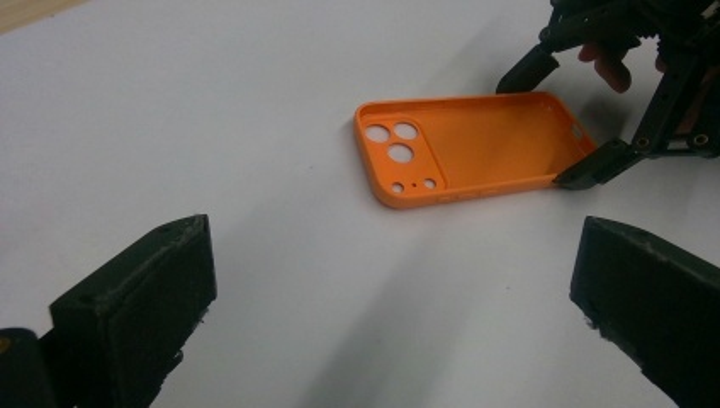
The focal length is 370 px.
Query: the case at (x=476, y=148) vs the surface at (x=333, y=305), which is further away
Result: The case at (x=476, y=148).
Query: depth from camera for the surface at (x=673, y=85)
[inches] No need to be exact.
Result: Around 7 in.
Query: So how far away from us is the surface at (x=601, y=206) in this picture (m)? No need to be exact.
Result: Around 0.23 m.
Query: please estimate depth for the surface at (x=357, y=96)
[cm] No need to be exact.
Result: Around 26 cm.
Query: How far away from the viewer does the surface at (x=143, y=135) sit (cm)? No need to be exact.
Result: Around 22 cm.
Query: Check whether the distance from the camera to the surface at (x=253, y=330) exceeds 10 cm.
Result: Yes.
